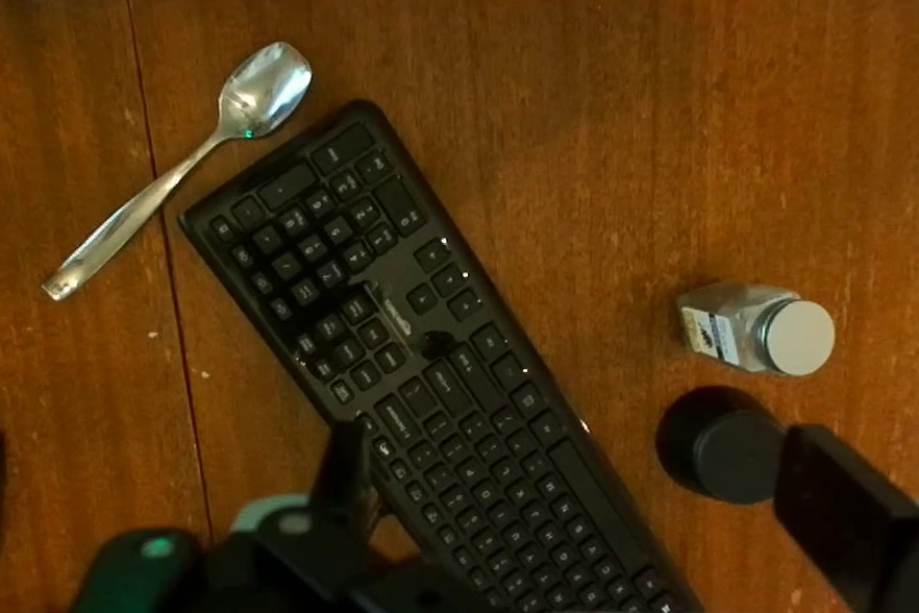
The overall length of the bottle @ <761, 329> works out to 9.5 cm.
From the lens, the black keyboard @ <325, 238> is about 45.9 cm away.
